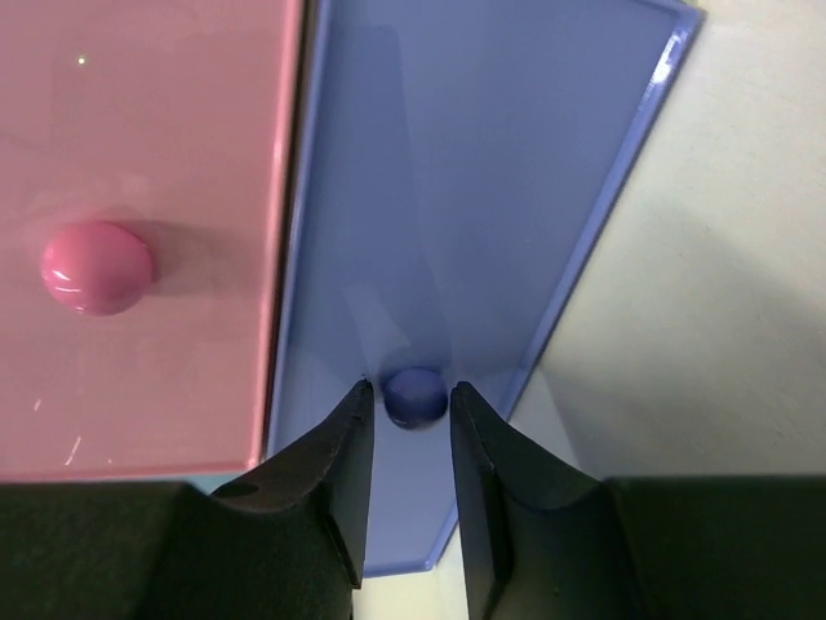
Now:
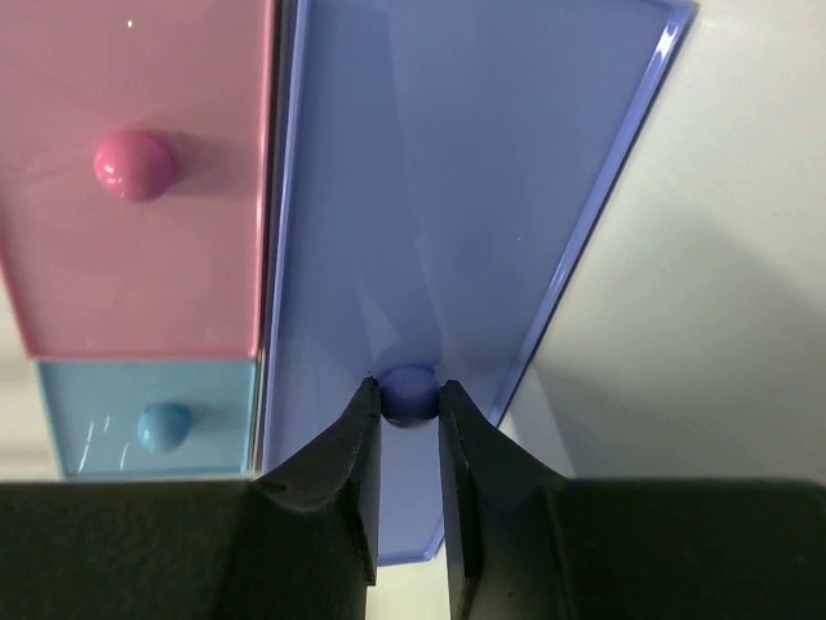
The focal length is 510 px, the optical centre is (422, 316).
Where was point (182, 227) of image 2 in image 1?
[164, 332]
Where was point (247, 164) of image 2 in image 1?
[250, 257]
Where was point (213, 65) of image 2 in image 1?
[207, 136]
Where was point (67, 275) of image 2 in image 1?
[13, 389]
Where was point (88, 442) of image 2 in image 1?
hidden
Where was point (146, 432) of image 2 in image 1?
hidden
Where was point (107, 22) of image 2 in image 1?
[56, 81]
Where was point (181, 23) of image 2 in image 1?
[162, 82]
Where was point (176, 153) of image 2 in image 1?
[155, 245]
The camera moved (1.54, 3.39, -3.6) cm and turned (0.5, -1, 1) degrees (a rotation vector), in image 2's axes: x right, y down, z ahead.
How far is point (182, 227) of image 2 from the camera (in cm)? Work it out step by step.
In image 1: (164, 332)
Lens distortion: small
Corrected for the turn = (164, 332) rotated by (-0.5, 1, -1) degrees = (175, 341)
Disparity in y = 341 - 227 = 114 px
Pixels from centre = 341 - 316 = 25 px
Depth = (focal length · move down - pixels from centre · move ahead) / disparity = (510 · 3.39 - 25 · (-3.6)) / 114 = (1728.9 - (-90)) / 114 = 1818.9 / 114 = 16.0 cm
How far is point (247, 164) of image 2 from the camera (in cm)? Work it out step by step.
In image 1: (250, 257)
Lens distortion: small
Corrected for the turn = (250, 257) rotated by (-0.5, 1, -1) degrees = (259, 265)
Disparity in y = 265 - 164 = 101 px
Pixels from centre = 265 - 316 = -51 px
Depth = (focal length · move down - pixels from centre · move ahead) / disparity = (510 · 3.39 - (-51) · (-3.6)) / 101 = (1728.9 - 183.6) / 101 = 1545.3 / 101 = 15.3 cm
